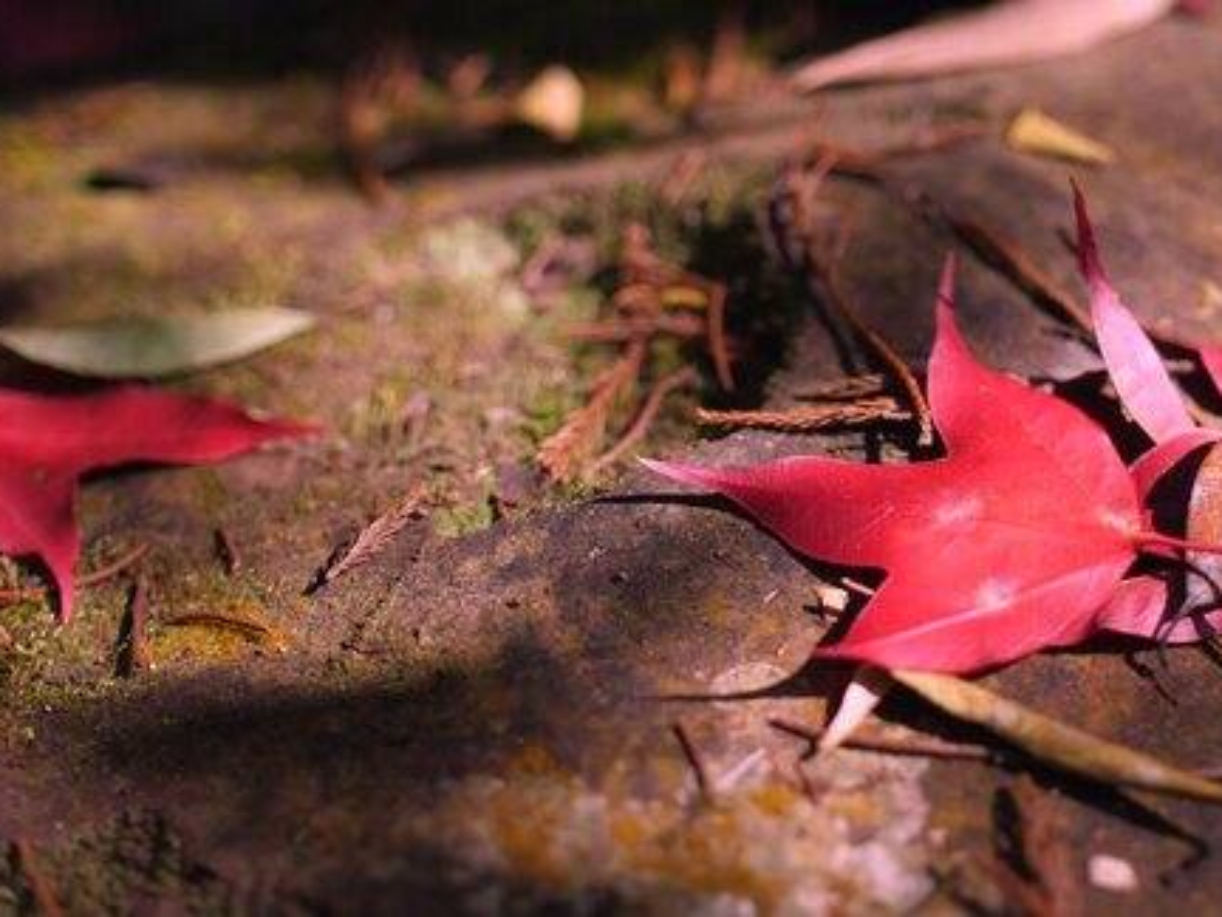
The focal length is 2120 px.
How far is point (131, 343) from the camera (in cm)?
37.8
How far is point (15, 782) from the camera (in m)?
0.298
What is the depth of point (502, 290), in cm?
41.0
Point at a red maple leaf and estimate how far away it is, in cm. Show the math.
Location: (963, 519)
Opposite edges: (663, 474), (1138, 519)
Apparent size = sqrt((1138 - 663)^2 + (519 - 474)^2) = 477 px
Physical size ≈ 6.8 cm
Depth = focal length * physical size / apparent size = 2120 * 6.8 / 477 = 30.2 cm
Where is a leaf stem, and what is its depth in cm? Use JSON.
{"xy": [1220, 550], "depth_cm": 29.5}
